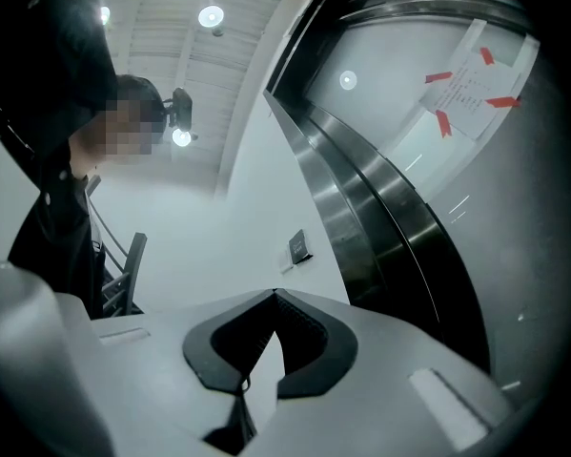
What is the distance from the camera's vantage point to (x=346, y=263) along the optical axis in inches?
9.90

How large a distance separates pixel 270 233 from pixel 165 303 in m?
3.262

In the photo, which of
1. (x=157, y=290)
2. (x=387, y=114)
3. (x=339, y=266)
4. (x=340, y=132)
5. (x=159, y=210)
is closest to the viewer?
(x=339, y=266)

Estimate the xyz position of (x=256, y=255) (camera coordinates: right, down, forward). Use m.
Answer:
(-0.170, 0.161, 0.842)

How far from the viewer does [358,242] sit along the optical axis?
9.18 inches

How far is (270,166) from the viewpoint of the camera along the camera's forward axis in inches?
34.89

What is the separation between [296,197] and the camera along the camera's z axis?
1.735ft

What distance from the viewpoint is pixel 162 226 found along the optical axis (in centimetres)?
309.5

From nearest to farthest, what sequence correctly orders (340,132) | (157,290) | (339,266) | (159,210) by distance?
(339,266), (340,132), (157,290), (159,210)

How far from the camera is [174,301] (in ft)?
7.799

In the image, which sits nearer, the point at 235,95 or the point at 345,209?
the point at 345,209

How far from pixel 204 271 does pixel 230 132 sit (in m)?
4.163

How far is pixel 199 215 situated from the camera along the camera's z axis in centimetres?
376.5

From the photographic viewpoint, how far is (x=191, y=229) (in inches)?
134.28

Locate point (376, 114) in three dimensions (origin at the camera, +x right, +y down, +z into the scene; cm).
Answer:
(36.2, -43.8, 42.0)

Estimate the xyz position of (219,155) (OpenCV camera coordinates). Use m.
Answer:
(-2.522, -2.822, 4.824)

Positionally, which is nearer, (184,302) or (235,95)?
(184,302)

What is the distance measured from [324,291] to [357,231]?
19.4cm

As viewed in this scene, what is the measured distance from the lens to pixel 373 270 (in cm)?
20.4

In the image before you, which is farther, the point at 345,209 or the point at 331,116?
the point at 331,116

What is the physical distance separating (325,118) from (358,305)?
875 millimetres

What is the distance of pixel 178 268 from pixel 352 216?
145.97 inches

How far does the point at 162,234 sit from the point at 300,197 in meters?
4.089
